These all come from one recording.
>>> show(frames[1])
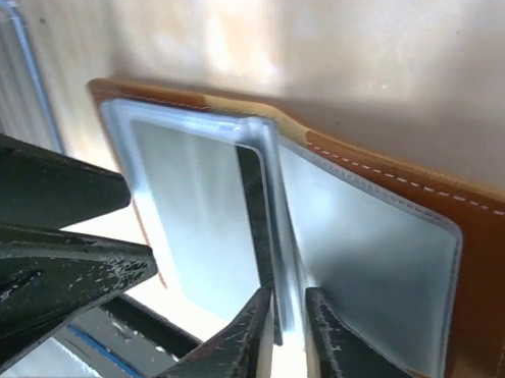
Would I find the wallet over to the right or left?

Right.

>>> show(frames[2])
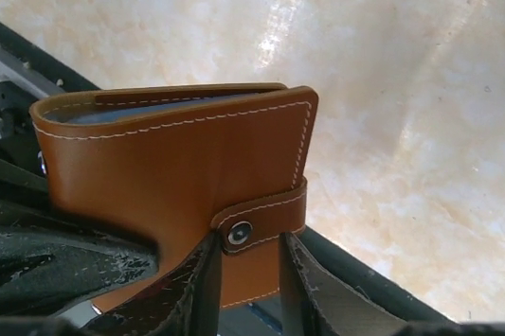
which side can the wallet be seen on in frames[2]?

Left.

